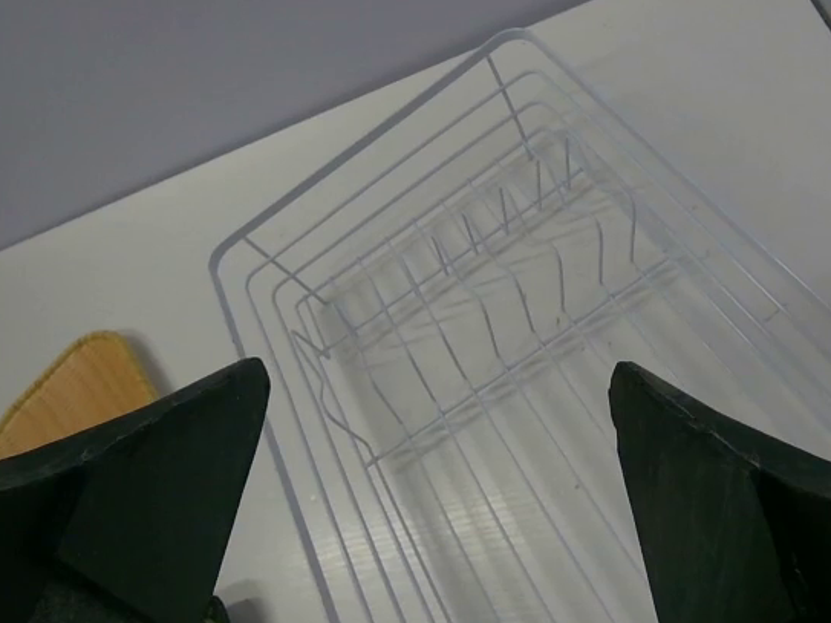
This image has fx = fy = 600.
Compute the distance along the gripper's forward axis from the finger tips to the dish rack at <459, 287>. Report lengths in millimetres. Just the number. 250
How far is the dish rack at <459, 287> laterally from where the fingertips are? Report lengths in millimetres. right: 5
